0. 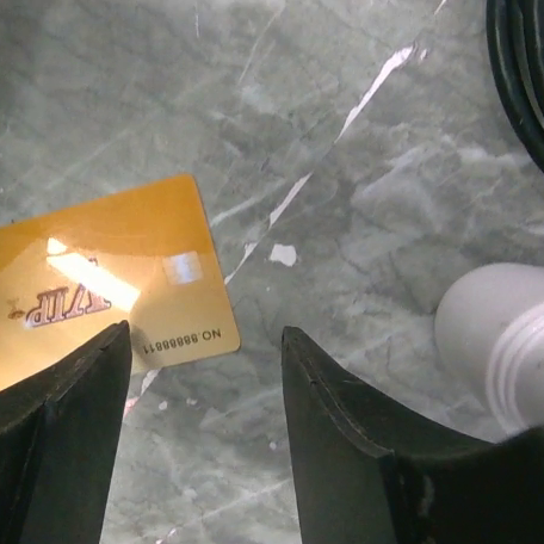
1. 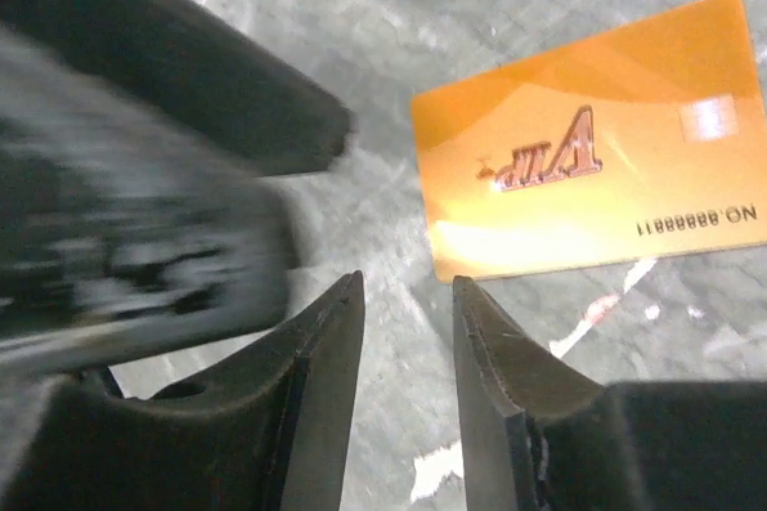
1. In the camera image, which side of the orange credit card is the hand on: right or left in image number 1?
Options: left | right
left
